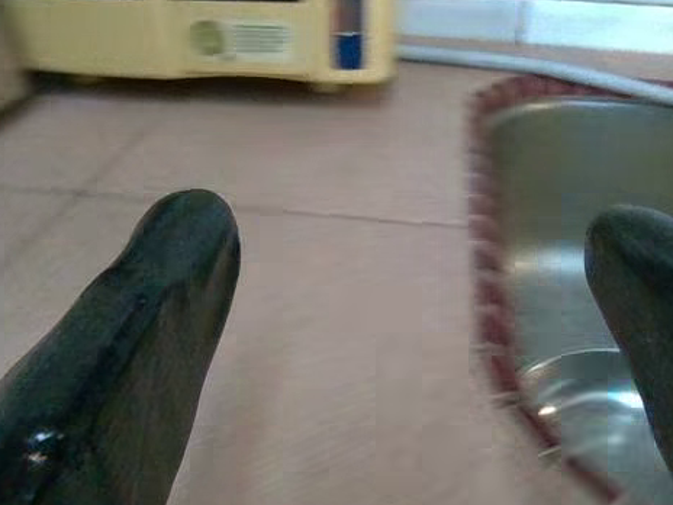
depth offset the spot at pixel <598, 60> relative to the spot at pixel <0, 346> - 23 cm
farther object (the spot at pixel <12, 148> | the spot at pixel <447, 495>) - the spot at pixel <12, 148>
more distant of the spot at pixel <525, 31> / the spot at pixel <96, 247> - the spot at pixel <525, 31>
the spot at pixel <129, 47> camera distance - 33 cm
